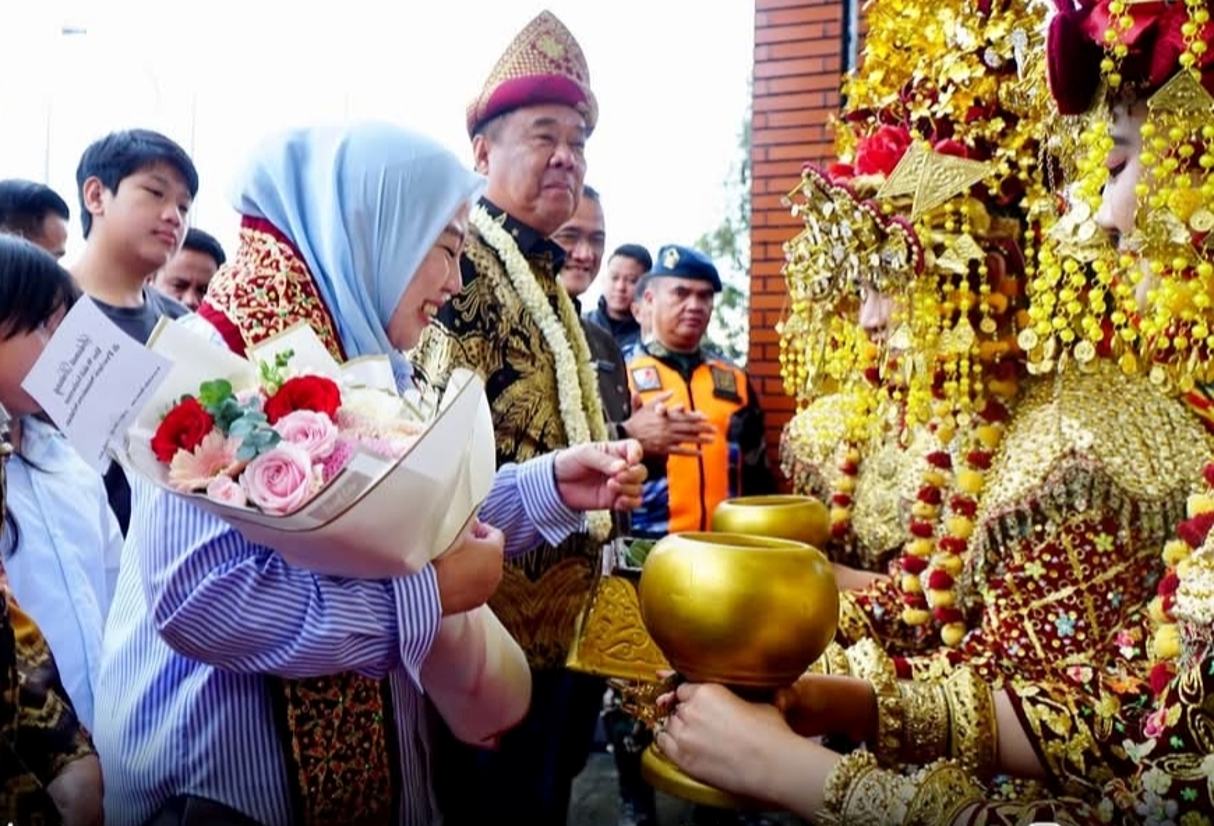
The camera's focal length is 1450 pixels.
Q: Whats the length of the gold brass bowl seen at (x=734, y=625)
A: 0.9ft
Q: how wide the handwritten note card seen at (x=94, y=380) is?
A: 0.4ft
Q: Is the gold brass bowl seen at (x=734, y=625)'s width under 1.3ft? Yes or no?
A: yes
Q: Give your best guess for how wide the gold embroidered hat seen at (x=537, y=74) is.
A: 0.7ft
